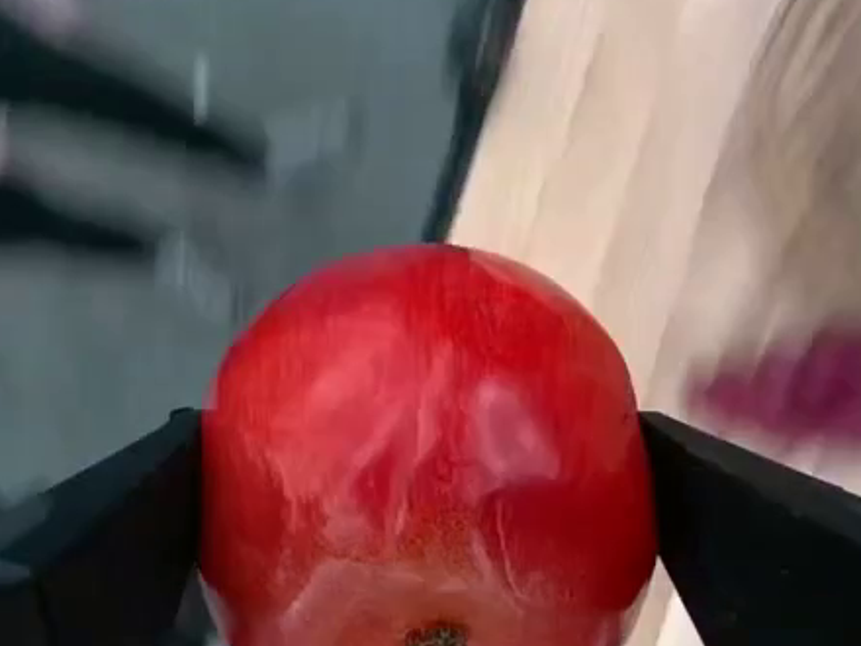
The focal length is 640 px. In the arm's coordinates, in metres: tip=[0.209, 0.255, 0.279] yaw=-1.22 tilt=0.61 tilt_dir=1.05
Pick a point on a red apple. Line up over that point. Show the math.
Red apple: at (433, 531)
Where the gripper would land: (430, 433)
Offset right in the picture ≈ 0.010 m
Offset up in the picture ≈ -0.010 m
Picture right, in the arm's axes = (cos(yaw), sin(yaw)) = (cos(-1.22), sin(-1.22)) = (0.344, -0.939)
Picture up, in the arm's axes = (-sin(yaw), cos(yaw)) = (0.939, 0.344)
Move = offset right × picture right + offset up × picture up = 0.010 × (0.344, -0.939) + (-0.010) × (0.939, 0.344) = (-0.006, -0.013) m
Target = tip + move = (0.209, 0.255) + (-0.006, -0.013) = (0.203, 0.242) m
Distance to move = √((-0.006)² + (-0.013)²) = 0.014 m
Lined up to begin with (within 0.02 m)? 0.014 < 0.02, so yes
